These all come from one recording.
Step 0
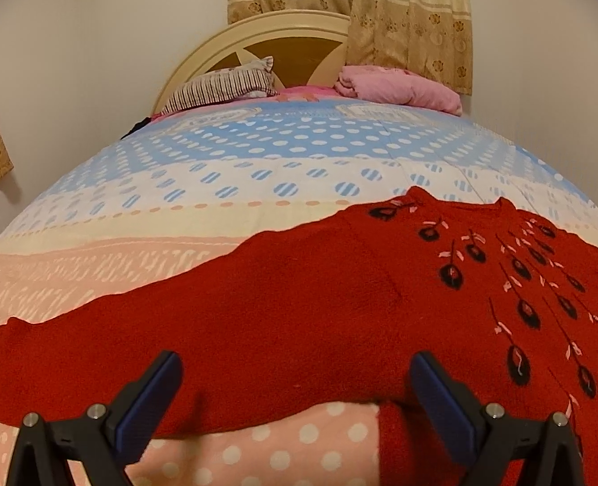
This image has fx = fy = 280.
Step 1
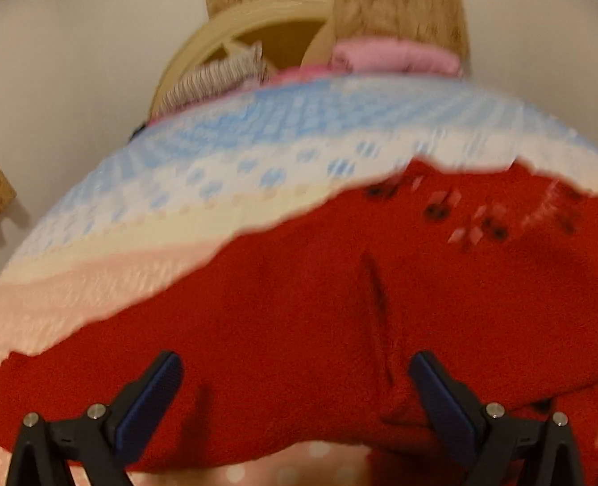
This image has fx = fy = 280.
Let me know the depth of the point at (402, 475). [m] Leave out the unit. 0.075
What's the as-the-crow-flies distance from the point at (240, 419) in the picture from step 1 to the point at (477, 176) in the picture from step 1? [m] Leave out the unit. 0.292
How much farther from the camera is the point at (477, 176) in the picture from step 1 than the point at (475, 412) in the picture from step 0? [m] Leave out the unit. 0.178
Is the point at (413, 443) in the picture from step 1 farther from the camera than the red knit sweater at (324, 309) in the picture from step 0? no
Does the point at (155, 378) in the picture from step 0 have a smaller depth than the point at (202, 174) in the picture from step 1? yes
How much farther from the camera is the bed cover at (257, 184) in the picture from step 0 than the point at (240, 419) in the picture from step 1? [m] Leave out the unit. 0.237
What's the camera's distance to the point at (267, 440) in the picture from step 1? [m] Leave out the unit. 0.097
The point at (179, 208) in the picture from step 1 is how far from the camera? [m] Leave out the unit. 0.288
